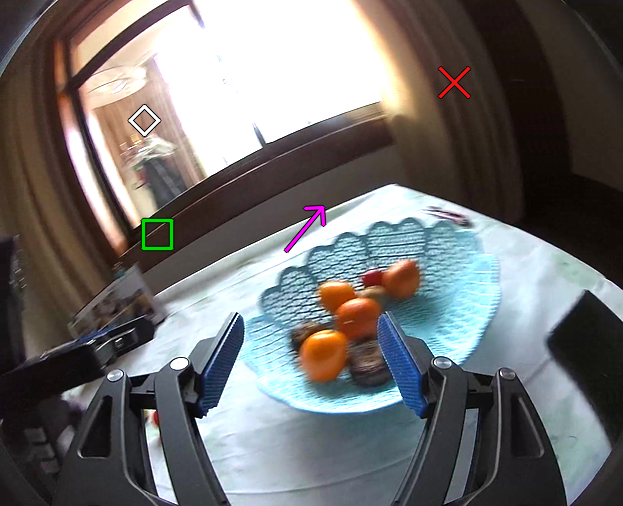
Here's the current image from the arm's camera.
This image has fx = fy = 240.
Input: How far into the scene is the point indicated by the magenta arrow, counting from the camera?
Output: 81.3 centimetres
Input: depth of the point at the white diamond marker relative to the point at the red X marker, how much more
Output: 68.6 centimetres
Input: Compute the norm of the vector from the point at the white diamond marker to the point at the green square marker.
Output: 117.5 centimetres
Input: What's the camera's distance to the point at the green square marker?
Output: 77.0 centimetres
